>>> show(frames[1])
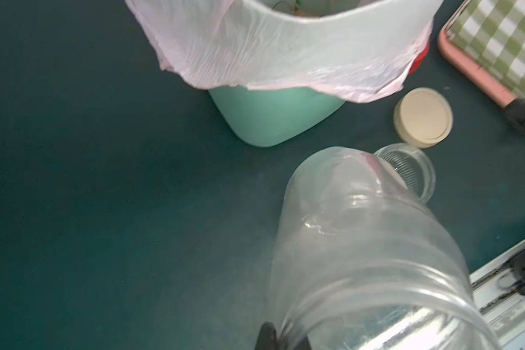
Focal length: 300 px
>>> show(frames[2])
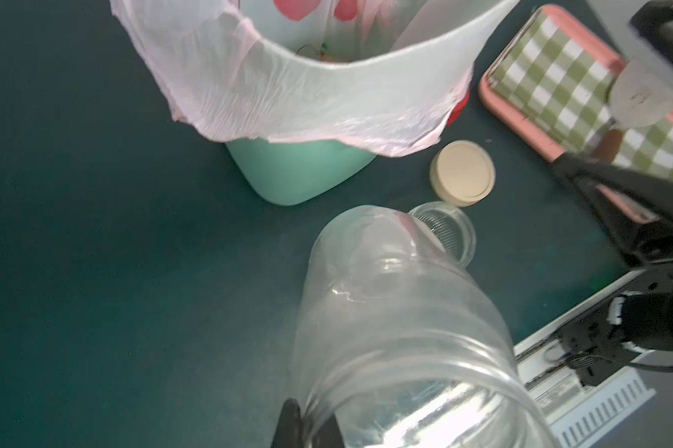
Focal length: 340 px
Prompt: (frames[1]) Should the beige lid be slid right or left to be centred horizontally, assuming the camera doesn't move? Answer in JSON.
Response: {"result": "left"}

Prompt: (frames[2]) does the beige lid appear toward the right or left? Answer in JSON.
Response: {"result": "right"}

